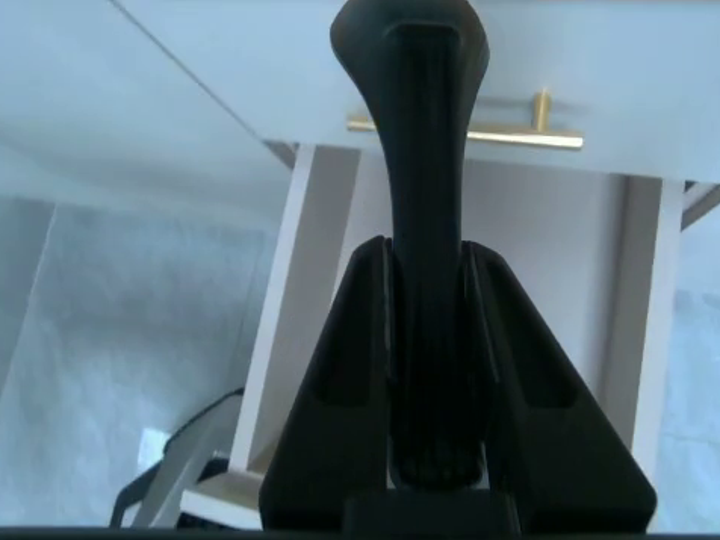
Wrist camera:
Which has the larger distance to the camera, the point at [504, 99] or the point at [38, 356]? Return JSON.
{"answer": "point at [38, 356]"}
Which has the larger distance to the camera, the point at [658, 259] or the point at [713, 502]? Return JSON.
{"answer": "point at [713, 502]"}
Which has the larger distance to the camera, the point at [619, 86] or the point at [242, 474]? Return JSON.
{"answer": "point at [242, 474]"}
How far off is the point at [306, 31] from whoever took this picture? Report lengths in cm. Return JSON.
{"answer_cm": 30.7}
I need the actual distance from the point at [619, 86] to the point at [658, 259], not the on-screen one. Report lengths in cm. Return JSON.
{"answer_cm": 18.0}
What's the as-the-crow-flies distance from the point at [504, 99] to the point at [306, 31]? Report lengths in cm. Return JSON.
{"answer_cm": 14.6}
